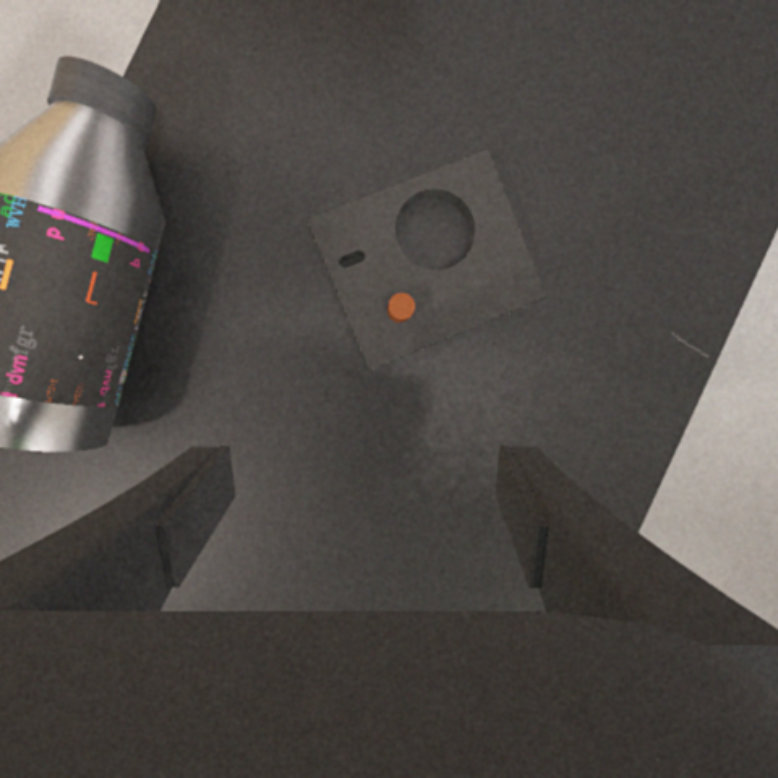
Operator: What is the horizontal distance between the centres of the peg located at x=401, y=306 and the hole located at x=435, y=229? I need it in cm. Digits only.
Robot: 3.5
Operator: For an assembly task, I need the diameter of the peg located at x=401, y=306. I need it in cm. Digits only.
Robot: 1.0
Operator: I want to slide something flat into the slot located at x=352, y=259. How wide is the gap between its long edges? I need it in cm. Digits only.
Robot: 0.5
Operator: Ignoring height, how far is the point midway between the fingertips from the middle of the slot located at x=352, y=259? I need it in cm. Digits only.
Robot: 6.9
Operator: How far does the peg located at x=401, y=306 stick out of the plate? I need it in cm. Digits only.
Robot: 1.1
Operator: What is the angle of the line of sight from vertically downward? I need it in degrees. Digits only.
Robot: 3
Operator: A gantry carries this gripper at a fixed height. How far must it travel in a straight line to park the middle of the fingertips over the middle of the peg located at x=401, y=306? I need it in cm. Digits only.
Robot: 5.1
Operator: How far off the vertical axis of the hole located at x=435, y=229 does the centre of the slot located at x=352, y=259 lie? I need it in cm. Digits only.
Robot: 3.5
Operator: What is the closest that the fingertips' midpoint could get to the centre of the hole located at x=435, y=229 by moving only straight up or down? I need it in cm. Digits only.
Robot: 8.6
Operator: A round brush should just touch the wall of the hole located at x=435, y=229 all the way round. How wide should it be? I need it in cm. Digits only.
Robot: 3.2
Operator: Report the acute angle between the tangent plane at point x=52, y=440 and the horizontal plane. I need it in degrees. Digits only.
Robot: 51
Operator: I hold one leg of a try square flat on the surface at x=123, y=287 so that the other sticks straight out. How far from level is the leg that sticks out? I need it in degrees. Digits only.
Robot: 16
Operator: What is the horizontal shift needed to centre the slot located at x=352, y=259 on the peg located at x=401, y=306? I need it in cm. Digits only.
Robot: 2.7
